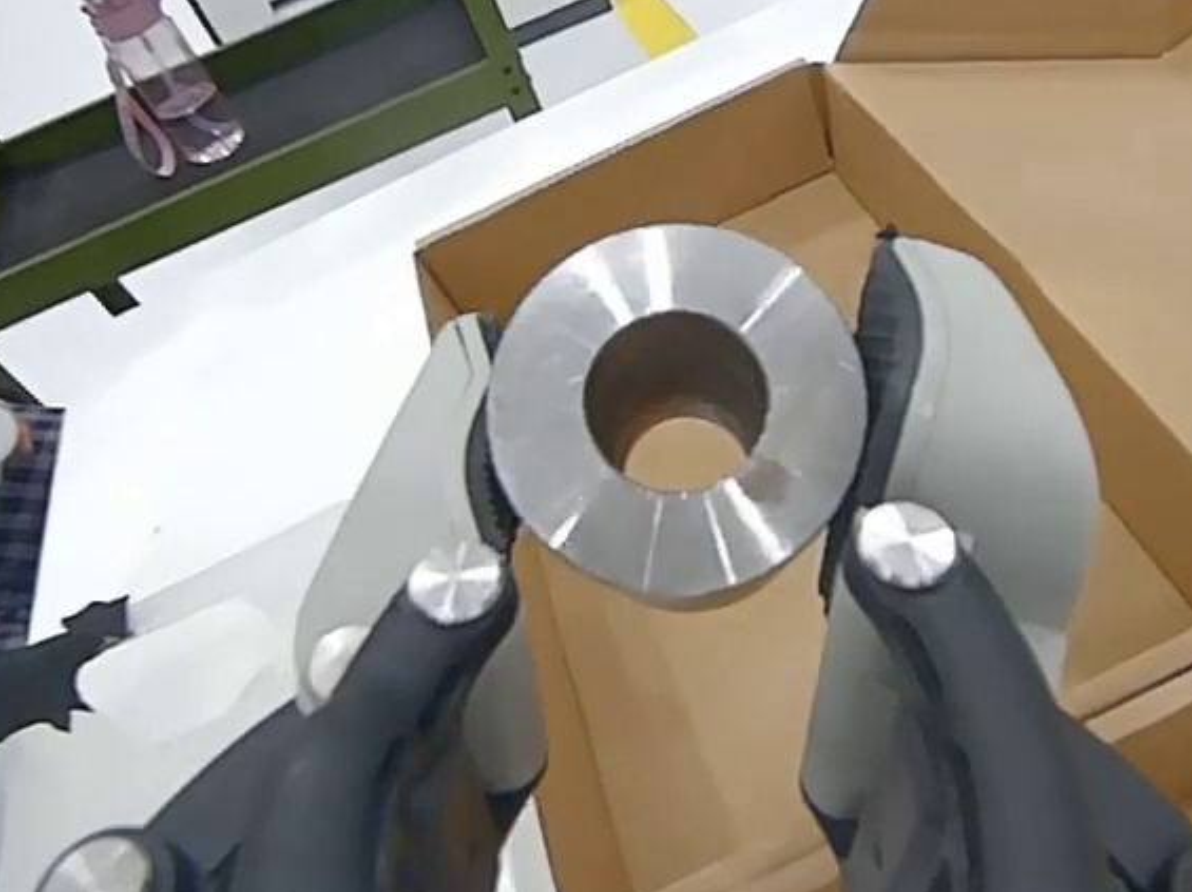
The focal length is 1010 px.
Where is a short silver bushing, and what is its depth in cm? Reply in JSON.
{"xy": [671, 292], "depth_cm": 11.0}
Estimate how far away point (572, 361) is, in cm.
10.8
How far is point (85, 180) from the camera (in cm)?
117.0
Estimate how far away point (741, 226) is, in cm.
50.9
